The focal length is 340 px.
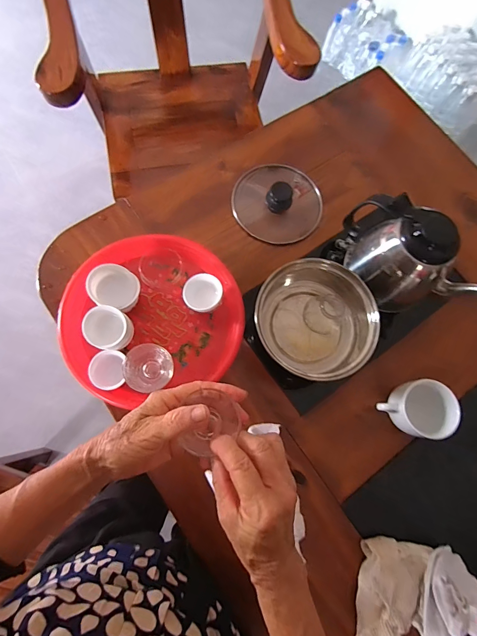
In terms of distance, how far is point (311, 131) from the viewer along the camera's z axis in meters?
0.645

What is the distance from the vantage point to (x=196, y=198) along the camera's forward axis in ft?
1.911

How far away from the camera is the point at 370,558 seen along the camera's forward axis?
0.439 meters

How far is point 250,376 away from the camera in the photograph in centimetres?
52.2

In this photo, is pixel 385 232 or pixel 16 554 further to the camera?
pixel 385 232

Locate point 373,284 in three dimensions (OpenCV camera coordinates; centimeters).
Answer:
(20.7, -5.2, 52.2)

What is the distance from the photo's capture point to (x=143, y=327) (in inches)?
20.26

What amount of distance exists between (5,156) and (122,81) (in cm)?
67.9

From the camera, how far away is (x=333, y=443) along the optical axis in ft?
1.607

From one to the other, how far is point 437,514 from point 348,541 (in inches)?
5.22

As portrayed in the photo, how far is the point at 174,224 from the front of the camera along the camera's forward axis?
565 millimetres

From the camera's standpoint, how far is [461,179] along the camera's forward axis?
0.617 metres

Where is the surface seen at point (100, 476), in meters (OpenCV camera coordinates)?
(-0.124, 0.142, 0.307)

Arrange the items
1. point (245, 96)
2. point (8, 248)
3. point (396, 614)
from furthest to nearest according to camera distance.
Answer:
point (8, 248), point (245, 96), point (396, 614)

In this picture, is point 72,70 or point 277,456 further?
point 72,70

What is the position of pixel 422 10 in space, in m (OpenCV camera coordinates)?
(0.766, -1.281, 1.425)

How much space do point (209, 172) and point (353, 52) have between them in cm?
143.6

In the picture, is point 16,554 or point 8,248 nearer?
point 16,554

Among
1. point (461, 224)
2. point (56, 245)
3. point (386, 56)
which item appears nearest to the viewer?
point (56, 245)

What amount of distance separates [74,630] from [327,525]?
1.066ft

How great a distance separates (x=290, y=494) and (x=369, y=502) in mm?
264

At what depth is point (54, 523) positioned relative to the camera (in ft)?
0.998

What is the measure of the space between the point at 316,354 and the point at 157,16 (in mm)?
1055
